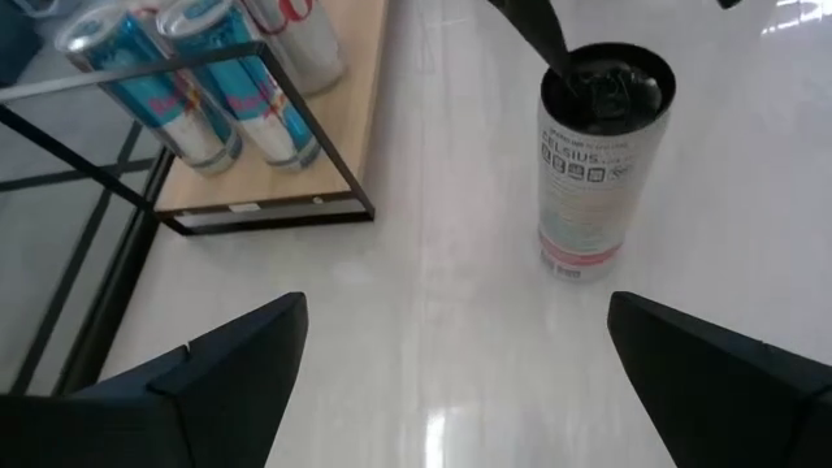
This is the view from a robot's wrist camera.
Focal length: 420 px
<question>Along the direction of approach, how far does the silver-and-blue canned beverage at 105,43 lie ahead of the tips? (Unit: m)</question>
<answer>about 0.205 m</answer>
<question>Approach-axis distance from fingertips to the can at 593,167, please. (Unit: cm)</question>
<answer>about 10.2 cm</answer>
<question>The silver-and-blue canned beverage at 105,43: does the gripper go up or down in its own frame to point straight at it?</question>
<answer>up</answer>
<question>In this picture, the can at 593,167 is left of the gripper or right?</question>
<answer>right</answer>
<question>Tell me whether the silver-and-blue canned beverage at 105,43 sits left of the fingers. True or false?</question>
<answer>true</answer>
